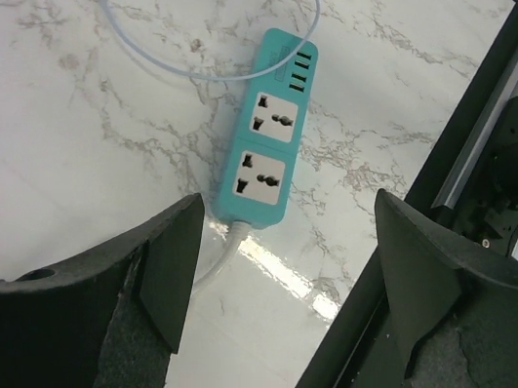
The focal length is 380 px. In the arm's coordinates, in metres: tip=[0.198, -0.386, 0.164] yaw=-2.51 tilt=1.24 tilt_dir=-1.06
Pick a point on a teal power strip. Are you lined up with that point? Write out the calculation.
Teal power strip: pixel (253, 195)
Where the gripper would land, going straight down: (225, 243)
Error right in the image ≈ 0.014 m
Error up in the image ≈ 0.032 m
Image right, in the arm's axes = (cos(yaw), sin(yaw)) = (cos(-2.51), sin(-2.51)) = (-0.807, -0.590)
Image up, in the arm's axes = (-sin(yaw), cos(yaw)) = (0.590, -0.807)
Move = error right * image right + error up * image up = 0.014 * (-0.807, -0.590) + 0.032 * (0.590, -0.807) = (0.008, -0.034) m
Target = tip + move = (0.198, -0.386) + (0.008, -0.034) = (0.206, -0.420) m
Distance to move = sqrt(0.008^2 + (-0.034)^2) = 0.035 m
Lined up (within 0.02 m)? 0.035 >= 0.02, so no
